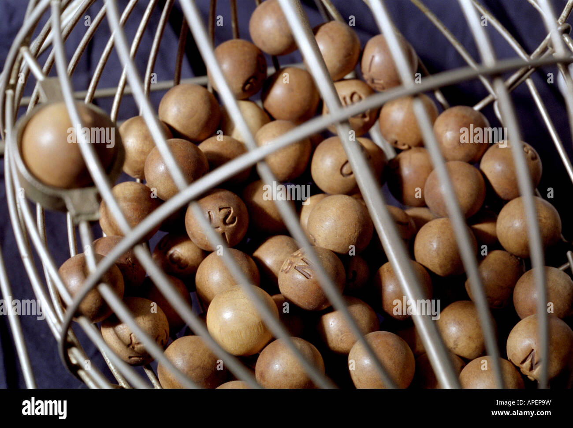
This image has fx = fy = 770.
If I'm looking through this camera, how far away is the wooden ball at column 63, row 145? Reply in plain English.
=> Its depth is about 7 inches.
